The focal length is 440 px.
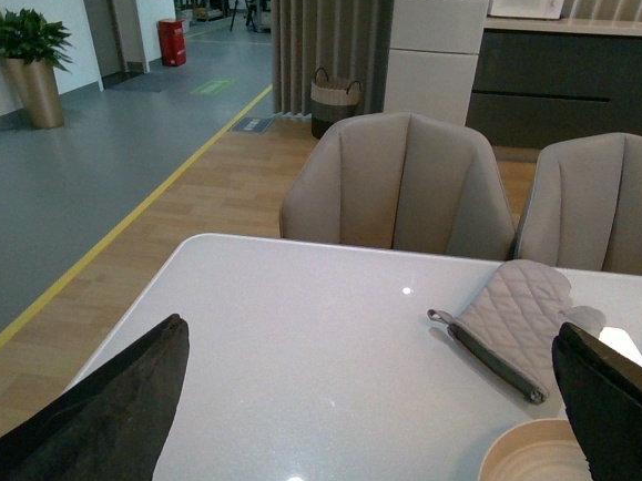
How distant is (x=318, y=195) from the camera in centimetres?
88.9

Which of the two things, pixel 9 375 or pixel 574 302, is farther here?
pixel 9 375

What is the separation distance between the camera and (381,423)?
1.560 ft

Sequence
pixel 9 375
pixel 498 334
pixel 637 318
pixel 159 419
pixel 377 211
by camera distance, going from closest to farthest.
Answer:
pixel 159 419
pixel 498 334
pixel 637 318
pixel 377 211
pixel 9 375

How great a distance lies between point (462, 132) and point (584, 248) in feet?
1.079

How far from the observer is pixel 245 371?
1.770 ft

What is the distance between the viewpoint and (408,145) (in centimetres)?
85.9

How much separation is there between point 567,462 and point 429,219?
53.4 centimetres

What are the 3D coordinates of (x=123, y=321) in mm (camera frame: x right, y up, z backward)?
(-274, -113, -616)

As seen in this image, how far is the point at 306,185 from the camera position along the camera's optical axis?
2.889 feet

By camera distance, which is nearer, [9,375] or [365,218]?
[365,218]

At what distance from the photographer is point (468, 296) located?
2.202 feet

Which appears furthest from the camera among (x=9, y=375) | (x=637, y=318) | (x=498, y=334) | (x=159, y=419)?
(x=9, y=375)

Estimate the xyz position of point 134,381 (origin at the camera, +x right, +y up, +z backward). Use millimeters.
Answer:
(-32, -25, -77)

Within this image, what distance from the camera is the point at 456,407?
0.495 m

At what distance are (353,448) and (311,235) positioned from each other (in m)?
0.524

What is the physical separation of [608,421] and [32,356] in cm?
177.3

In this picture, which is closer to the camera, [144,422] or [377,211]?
[144,422]

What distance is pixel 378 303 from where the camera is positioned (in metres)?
0.658

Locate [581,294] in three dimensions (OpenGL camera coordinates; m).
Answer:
(0.407, -0.084, -0.680)

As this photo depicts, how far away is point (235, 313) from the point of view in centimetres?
63.7

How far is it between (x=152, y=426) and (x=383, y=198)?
83.3cm

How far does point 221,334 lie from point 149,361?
538 mm
